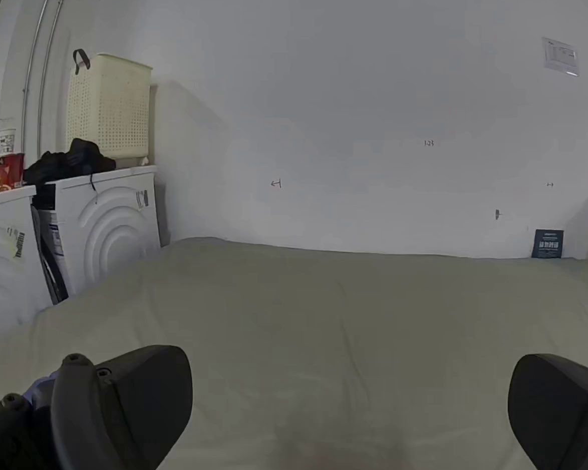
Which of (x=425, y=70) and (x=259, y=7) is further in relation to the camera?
(x=259, y=7)

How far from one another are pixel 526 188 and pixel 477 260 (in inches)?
16.33

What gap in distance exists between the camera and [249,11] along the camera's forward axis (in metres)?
1.072

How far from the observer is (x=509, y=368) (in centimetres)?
40.1

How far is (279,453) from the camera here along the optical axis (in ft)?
1.059

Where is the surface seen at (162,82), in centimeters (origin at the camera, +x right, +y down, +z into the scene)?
(-73.4, -77.7, 128.2)

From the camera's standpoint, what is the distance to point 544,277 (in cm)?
73.0

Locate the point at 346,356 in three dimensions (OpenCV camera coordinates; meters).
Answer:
(0.095, 0.240, 0.523)

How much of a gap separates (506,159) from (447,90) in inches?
15.53

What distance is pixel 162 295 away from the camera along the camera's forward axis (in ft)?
2.534

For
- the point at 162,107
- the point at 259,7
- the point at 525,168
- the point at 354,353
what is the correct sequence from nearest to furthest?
1. the point at 354,353
2. the point at 525,168
3. the point at 259,7
4. the point at 162,107

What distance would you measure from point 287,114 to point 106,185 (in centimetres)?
80.3

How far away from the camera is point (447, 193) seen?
1.043 metres

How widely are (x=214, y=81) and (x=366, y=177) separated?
0.854 metres

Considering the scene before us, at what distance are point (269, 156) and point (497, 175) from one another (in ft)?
3.269

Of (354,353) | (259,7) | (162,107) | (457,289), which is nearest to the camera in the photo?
(354,353)

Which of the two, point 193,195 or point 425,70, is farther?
point 193,195

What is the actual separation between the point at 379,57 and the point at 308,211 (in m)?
0.731

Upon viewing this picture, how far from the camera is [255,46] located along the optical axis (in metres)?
1.110

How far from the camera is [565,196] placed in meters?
0.869

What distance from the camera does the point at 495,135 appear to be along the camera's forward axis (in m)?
0.921

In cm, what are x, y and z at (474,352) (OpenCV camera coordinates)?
(35.8, 25.2, 47.3)
